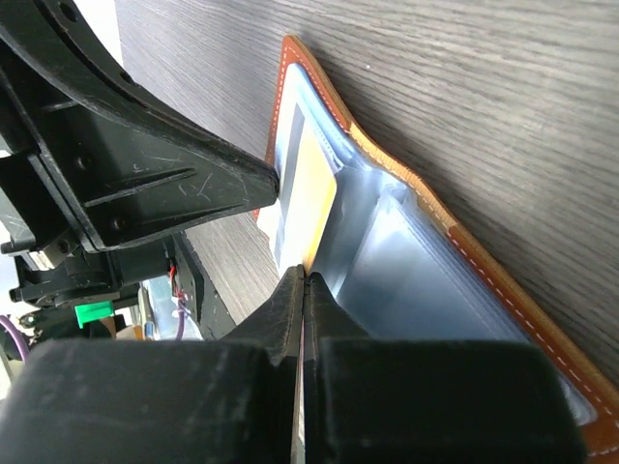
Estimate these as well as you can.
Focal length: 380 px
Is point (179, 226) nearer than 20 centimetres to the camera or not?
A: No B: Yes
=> B
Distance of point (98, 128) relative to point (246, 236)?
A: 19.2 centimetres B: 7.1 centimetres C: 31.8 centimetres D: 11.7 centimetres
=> D
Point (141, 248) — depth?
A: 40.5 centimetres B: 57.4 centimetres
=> A
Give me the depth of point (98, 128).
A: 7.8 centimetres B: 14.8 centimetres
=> B
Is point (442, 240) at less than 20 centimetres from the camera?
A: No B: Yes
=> B
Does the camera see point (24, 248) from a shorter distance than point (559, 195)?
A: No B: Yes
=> A
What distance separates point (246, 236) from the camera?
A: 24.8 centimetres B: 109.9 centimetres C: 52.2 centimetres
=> A
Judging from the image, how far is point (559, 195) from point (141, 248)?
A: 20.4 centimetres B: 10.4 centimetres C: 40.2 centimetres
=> C
